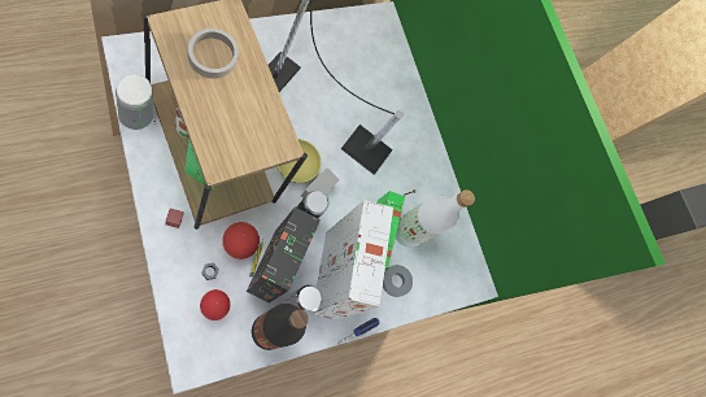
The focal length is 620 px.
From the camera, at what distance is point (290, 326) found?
3.492 feet

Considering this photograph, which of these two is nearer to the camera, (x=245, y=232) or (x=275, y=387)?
(x=245, y=232)

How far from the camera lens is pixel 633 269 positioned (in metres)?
1.09

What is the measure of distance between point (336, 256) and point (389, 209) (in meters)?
0.17

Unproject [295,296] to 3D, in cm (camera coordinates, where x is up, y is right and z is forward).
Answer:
(-19.5, -11.6, 123.9)

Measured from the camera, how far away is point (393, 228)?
1378 millimetres

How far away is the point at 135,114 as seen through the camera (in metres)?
1.26

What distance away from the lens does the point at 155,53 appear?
1.41 meters

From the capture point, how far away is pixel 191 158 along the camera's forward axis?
48.74 inches

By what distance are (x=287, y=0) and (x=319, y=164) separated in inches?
18.43

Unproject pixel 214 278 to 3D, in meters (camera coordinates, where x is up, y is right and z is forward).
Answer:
(-0.169, -0.294, 1.304)

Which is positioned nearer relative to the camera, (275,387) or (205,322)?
(205,322)

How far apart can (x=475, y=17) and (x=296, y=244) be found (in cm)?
62.8

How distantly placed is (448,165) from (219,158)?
68.4cm

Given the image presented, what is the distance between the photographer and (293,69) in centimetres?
148.8

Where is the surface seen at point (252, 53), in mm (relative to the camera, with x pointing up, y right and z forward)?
(273, -190, 1136)

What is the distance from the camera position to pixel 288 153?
3.623ft

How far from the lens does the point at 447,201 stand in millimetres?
1254

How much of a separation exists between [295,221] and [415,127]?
51.5cm

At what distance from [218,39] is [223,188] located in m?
0.36
